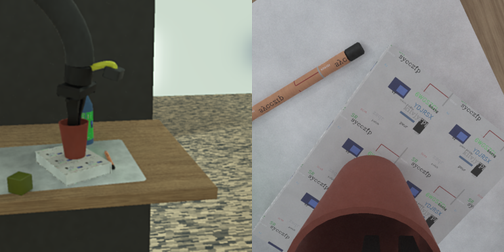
What distance separates the pen @ 297,86 from the camera? Give it in m. -> about 0.215 metres
Estimate the camera's range to the point at 352,171. Give it in m. -> about 0.176 metres
How far from the book @ 407,136 is the cup @ 365,194? Give it in m. -> about 0.078 metres
